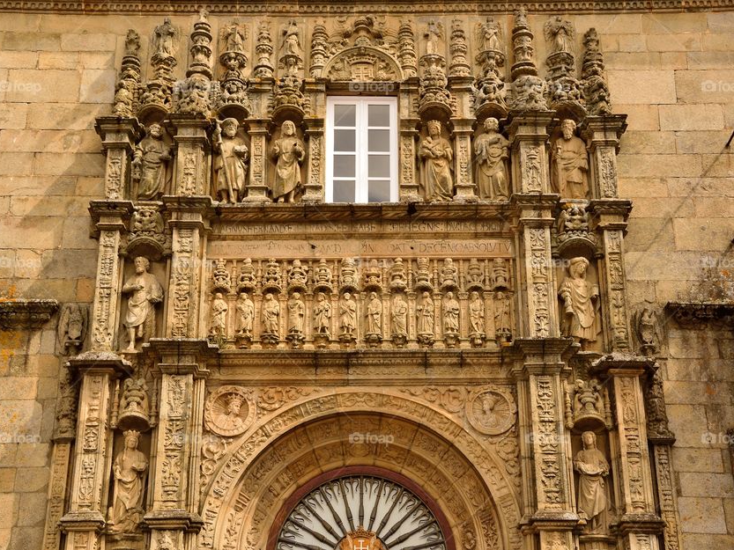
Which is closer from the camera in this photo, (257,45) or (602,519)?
(602,519)

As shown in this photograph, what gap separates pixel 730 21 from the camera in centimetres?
1688

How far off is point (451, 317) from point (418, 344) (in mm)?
545

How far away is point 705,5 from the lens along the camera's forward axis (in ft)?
55.5

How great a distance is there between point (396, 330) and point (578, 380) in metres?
2.31

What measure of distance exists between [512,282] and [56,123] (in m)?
6.58

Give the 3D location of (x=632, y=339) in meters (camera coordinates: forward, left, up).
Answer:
(14.90, -3.32, -0.80)

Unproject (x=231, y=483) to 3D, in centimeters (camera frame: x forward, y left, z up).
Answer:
(1417, 162, -249)

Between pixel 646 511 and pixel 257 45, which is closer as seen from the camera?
pixel 646 511

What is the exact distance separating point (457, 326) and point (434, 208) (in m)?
1.61

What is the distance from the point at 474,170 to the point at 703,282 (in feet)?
10.8

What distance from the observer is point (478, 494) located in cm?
1437

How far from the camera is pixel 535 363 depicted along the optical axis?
1443 cm

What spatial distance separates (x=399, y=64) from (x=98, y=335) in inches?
220

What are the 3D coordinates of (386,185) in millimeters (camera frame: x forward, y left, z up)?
(16035, -261, 1213)

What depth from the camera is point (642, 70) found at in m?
16.6

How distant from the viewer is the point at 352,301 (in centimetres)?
1501

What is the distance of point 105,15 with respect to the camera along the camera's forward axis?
17.0 m

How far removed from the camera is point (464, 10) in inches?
669

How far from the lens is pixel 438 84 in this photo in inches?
640
